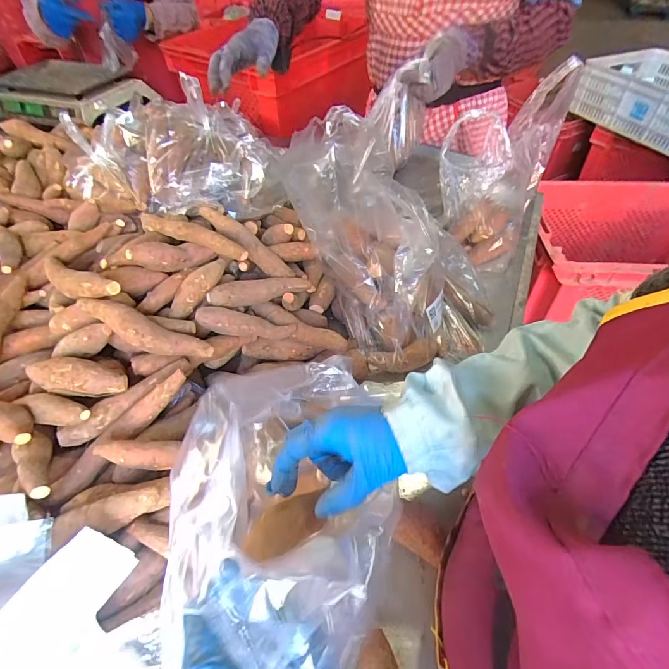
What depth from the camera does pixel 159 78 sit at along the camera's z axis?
116.1cm

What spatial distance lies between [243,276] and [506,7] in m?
0.828

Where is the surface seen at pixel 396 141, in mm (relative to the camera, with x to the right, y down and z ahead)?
(128, -401, 809)

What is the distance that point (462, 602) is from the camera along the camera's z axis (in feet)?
0.953

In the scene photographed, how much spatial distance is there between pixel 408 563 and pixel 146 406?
0.334 meters

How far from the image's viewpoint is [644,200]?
1345 millimetres

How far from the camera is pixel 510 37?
78.3 cm

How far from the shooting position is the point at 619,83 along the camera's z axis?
1577 millimetres

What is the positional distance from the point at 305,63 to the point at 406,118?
22.48 inches

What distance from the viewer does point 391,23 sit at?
922mm

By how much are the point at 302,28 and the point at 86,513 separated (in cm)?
104.0

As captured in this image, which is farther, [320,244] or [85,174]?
[85,174]

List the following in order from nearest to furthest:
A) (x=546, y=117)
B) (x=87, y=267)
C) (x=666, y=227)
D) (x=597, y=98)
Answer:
1. (x=87, y=267)
2. (x=546, y=117)
3. (x=666, y=227)
4. (x=597, y=98)

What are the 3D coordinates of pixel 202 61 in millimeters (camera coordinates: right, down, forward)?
(-370, -766, 1091)

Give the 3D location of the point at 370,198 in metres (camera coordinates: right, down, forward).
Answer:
(0.051, -0.196, 0.559)

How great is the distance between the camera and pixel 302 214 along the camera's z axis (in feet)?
1.578

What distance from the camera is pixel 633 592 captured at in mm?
119

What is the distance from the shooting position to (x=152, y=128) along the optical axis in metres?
0.604

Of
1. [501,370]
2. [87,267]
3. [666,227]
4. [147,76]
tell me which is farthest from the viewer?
[666,227]

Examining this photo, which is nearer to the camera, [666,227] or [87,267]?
[87,267]

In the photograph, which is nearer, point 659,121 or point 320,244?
point 320,244

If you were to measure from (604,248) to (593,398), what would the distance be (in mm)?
1617

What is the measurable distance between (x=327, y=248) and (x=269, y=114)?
92.4 cm
